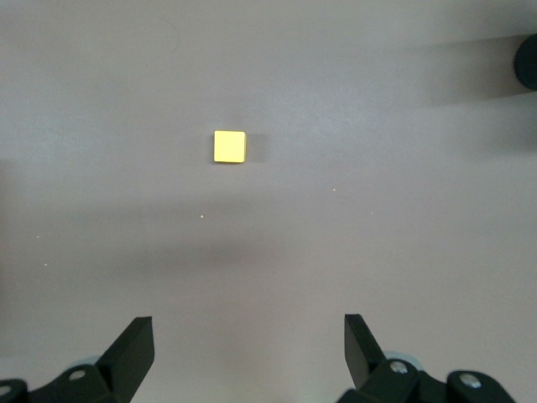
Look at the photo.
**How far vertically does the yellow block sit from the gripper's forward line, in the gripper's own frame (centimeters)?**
10.7 cm up

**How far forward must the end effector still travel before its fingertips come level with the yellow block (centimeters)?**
37.8 cm

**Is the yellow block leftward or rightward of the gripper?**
left

